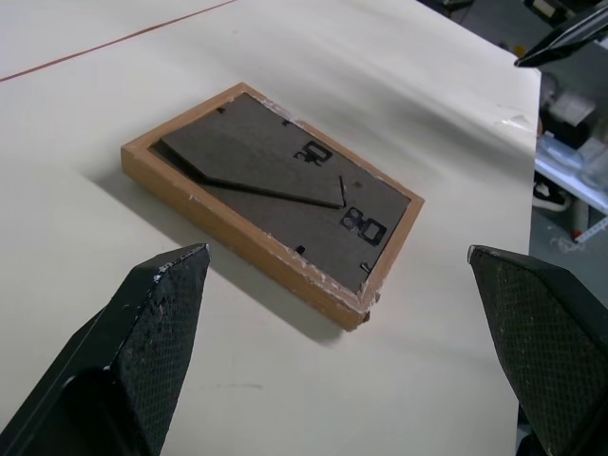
Q: I'm wondering how far the spot at 485,288 is from the fold-out stand @ 256,176. Use cm.
A: 15.7
Q: What's the distance from my viewpoint to the fold-out stand @ 256,176, in cm?
A: 22.4
Q: What's the z-distance of the spot at 374,343 from the camera, in cm?
A: 20.6
Q: So how far away from us is the spot at 163,130 in this picture, in cm?
A: 22.1
Q: Where along the depth axis is the spot at 185,359, counting from the camera, in cm?
A: 8.1
Q: Between the spot at 233,287 and the spot at 163,130, what's the distance, in cm?
A: 10.3
Q: Of the spot at 485,288 and the spot at 338,94, which one is farther from the camera?
A: spot at 338,94
Q: For this image, is the spot at 233,287 less than 40 cm away from the camera? (Y/N)
A: Y
